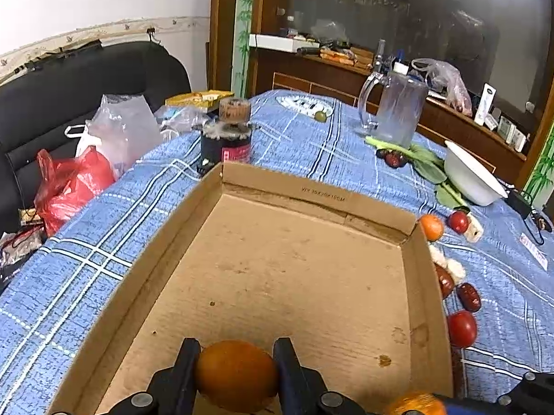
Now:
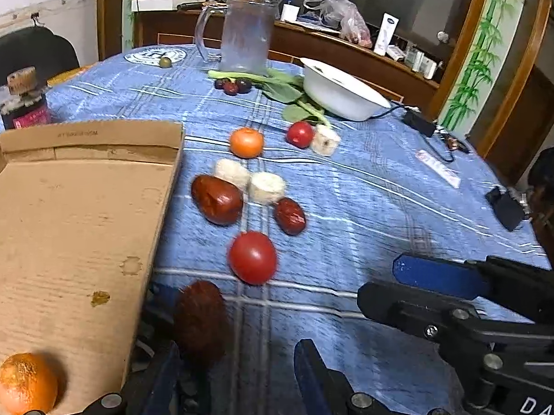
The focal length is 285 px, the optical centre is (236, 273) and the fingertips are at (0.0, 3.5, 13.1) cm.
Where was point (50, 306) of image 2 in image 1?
[347, 365]
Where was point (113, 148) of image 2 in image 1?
[352, 217]
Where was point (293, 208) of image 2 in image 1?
[475, 293]
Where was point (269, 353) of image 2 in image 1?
[468, 394]
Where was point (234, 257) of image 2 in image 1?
[453, 328]
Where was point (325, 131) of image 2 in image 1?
[475, 222]
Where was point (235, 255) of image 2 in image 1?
[455, 327]
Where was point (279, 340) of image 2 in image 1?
[472, 386]
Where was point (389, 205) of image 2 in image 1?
[514, 291]
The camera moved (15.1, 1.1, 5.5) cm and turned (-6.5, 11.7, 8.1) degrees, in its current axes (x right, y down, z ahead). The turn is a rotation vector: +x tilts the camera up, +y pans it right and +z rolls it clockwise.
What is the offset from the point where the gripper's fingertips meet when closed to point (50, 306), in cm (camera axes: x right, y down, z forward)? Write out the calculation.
Same point in image 1: (347, 365)
Lens distortion: too large to triangulate
Depth ≈ 13.9 cm
Right of the camera ≈ -10.9 cm
Down from the camera ≈ 1.9 cm
Offset = (right, down, depth) − fingertips = (-10.9, 1.9, 13.9) − (0.0, 3.5, 13.1) = (-10.9, -1.6, 0.8) cm
Between the fingers? no
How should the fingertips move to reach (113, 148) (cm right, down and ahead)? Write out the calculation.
Same point in image 1: (352, 217)
Lens distortion: too large to triangulate
Depth ≈ 21.0 cm
Right of the camera ≈ -10.5 cm
Down from the camera ≈ -10.7 cm
Offset = (right, down, depth) − fingertips = (-10.5, -10.7, 21.0) − (0.0, 3.5, 13.1) = (-10.5, -14.2, 7.9) cm
Between the fingers? no
